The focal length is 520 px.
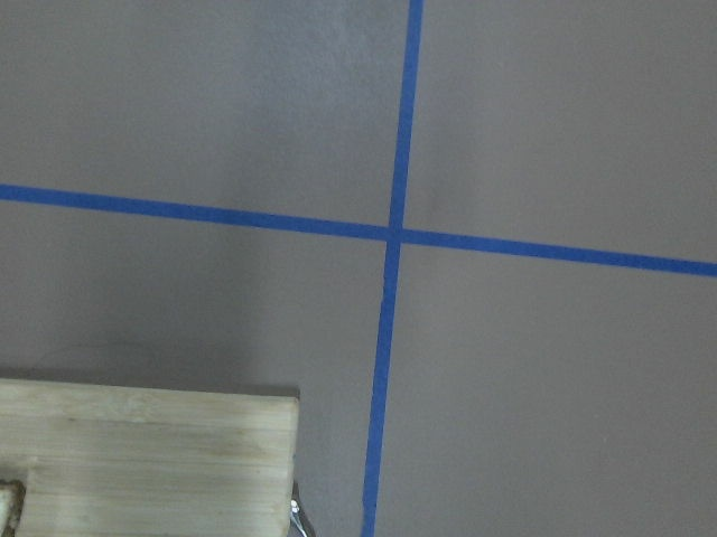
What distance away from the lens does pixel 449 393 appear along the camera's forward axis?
364 millimetres

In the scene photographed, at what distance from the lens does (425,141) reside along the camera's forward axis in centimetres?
37.3

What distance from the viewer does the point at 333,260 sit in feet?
1.18

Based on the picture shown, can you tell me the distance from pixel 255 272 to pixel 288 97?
12.5 cm

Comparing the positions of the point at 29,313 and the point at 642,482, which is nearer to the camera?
the point at 29,313

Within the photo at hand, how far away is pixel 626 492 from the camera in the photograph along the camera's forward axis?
1.226 feet

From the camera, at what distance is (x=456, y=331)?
1.205 ft

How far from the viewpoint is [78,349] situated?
13.34 inches

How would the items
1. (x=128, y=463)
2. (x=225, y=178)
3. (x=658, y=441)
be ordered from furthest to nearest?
1. (x=658, y=441)
2. (x=225, y=178)
3. (x=128, y=463)

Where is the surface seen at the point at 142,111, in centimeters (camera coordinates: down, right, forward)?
(-10.6, -14.8, 35.2)

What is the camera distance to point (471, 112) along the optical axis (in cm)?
37.8

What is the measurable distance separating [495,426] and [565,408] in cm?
5.3

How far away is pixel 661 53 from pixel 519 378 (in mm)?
273

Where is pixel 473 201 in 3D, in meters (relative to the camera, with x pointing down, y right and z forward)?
(-0.047, 0.082, 0.374)

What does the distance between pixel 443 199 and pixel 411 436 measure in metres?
0.17

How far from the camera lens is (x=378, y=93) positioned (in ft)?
1.22

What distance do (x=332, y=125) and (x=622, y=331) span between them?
0.26 meters

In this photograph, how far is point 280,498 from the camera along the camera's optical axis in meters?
0.33

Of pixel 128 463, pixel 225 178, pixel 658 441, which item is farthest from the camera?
pixel 658 441

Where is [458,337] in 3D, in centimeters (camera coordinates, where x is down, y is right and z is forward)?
(5.0, 7.0, 36.7)

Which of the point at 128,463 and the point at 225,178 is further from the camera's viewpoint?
the point at 225,178

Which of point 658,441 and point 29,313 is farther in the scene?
point 658,441

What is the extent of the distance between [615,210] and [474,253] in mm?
114
